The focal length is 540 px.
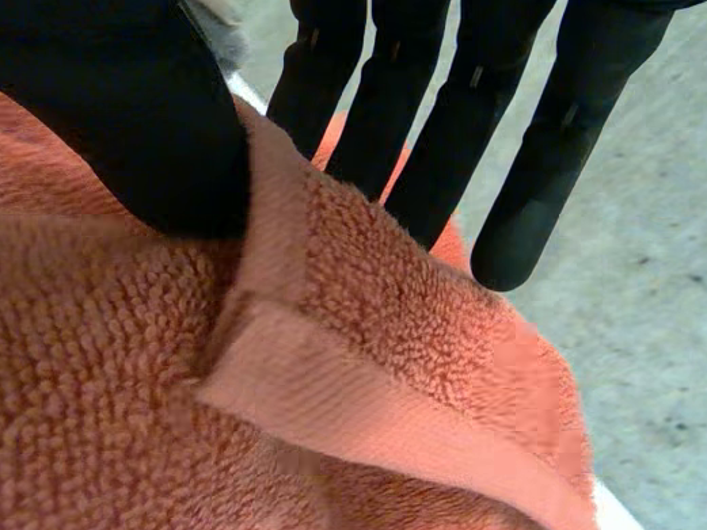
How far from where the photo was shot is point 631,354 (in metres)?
0.446

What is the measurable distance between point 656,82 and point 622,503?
35.3 cm

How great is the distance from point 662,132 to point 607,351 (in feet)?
0.623

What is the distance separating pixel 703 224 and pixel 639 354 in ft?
0.379

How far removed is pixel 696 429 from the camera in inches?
16.52

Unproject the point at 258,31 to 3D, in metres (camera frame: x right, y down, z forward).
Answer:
(-0.121, -0.296, 0.678)

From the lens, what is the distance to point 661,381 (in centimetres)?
43.4

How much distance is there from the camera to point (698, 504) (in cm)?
41.4

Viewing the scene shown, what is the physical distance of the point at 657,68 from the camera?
0.460 m

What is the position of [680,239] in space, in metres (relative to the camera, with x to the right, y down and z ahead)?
(0.265, -0.021, 0.439)

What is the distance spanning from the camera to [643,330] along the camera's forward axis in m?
0.444

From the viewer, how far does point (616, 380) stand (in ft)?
1.474

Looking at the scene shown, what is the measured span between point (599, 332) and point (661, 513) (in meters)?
0.148

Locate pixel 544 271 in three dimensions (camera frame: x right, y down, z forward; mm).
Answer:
(172, 6, 486)

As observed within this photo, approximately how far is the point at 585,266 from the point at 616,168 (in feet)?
0.289

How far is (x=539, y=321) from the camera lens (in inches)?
19.02

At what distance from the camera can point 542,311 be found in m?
0.483

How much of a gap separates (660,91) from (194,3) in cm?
37.9
